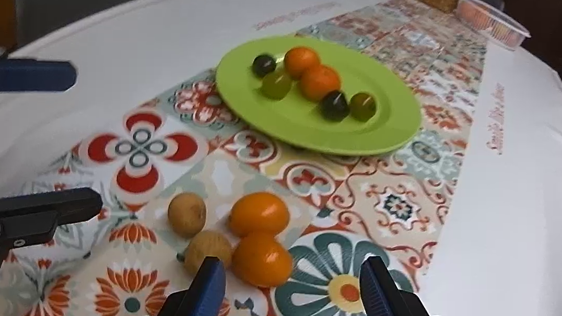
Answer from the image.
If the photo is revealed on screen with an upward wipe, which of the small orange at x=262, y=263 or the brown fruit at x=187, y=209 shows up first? The small orange.
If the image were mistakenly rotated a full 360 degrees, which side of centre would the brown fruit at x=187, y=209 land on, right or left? Left.
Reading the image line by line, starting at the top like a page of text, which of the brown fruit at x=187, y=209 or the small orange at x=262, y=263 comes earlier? The brown fruit.
